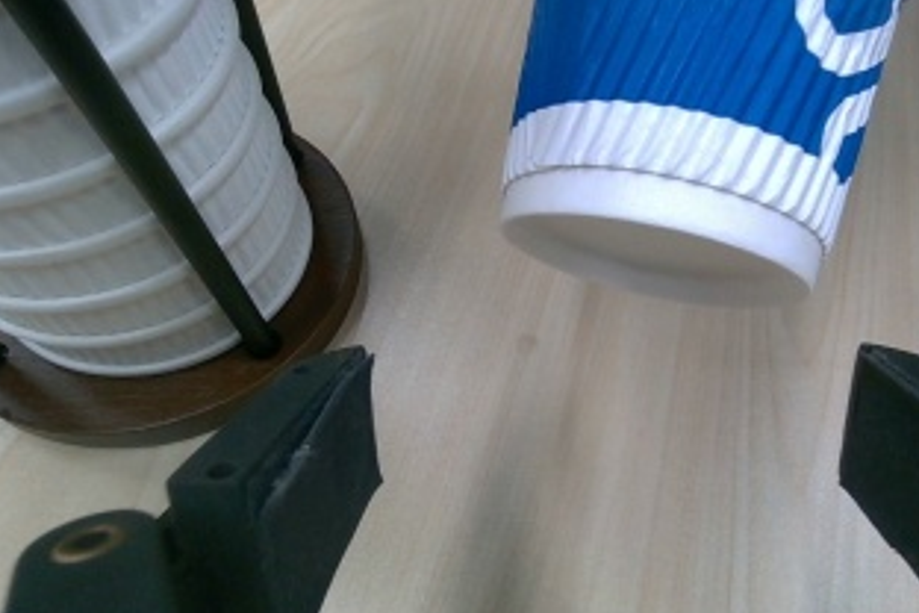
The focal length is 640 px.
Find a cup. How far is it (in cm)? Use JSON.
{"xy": [696, 89], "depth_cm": 8.9}
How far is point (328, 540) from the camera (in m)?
0.077
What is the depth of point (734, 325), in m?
0.192
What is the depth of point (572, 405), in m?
0.174
